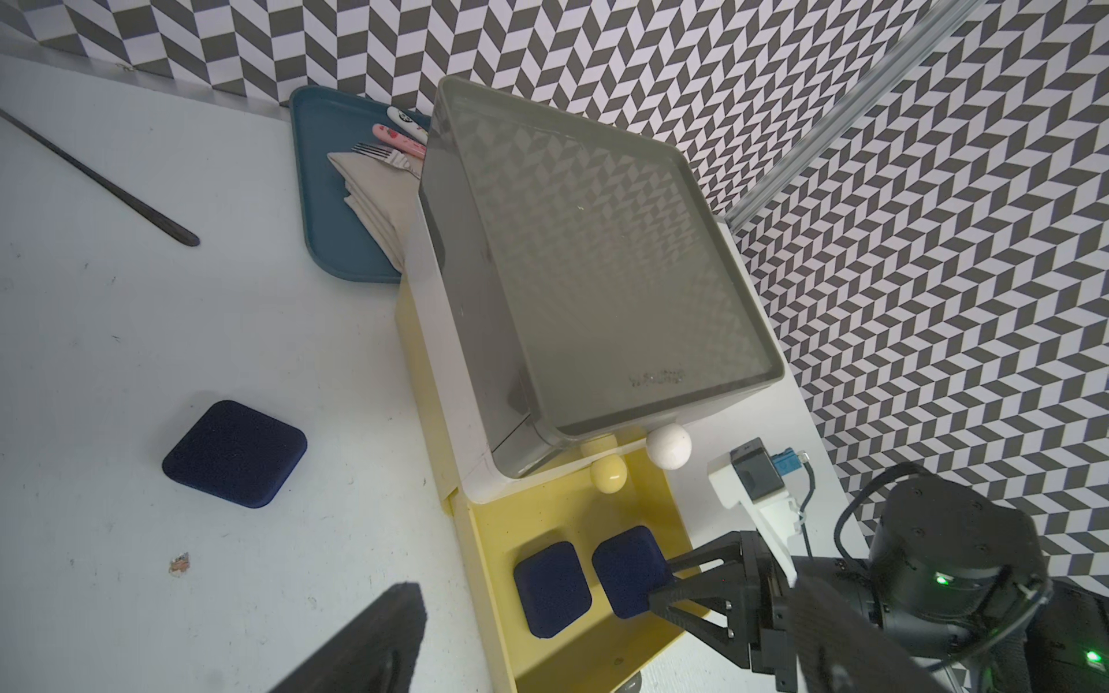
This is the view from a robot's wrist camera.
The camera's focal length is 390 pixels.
Centring the loose box at x=234, y=453 horizontally in the photo means moving it to the right.
Measured against the flat box at x=551, y=587, the loose box at x=234, y=453 falls to the left in the image.
The way the loose box at x=234, y=453 must go, vertically in the frame, to land at the flat box at x=551, y=587 is down.
